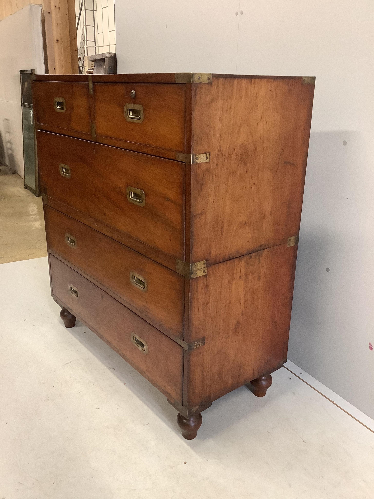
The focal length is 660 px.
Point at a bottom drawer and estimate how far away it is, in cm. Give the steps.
Position in the image: (121, 329)
Endpoints: (49, 257), (182, 383)
Span in pixels = sqrt((182 - 49)^2 + (383 - 257)^2) = 183 px
Actual span: about 62.8 cm
Distance from the camera = focal length * actual span / span in pixels = 660 * 62.8 / 183 = 226.5 cm
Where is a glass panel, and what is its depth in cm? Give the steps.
Position in the image: (29, 146)
Endpoints: (27, 107), (34, 189)
Span in pixels = sqrt((34 - 27)^2 + (189 - 107)^2) = 82 px
Actual span: about 61.0 cm
Distance from the camera = focal length * actual span / span in pixels = 660 * 61.0 / 82 = 491.0 cm
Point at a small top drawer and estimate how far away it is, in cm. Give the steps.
Position in the image: (142, 113)
Endpoints: (94, 104), (185, 122)
Span in pixels = sqrt((185 - 94)^2 + (122 - 104)^2) = 93 px
Actual span: about 26.6 cm
Distance from the camera = focal length * actual span / span in pixels = 660 * 26.6 / 93 = 188.8 cm
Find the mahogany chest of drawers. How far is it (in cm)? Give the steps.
Position in the image: (177, 220)
Endpoints: (144, 76), (194, 435)
Span in pixels = sqrt((194 - 144)^2 + (435 - 76)^2) = 362 px
Actual span: about 111.8 cm
Distance from the camera = focal length * actual span / span in pixels = 660 * 111.8 / 362 = 203.8 cm
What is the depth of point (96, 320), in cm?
244.0
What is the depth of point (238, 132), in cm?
186.8
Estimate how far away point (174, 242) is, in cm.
191.9
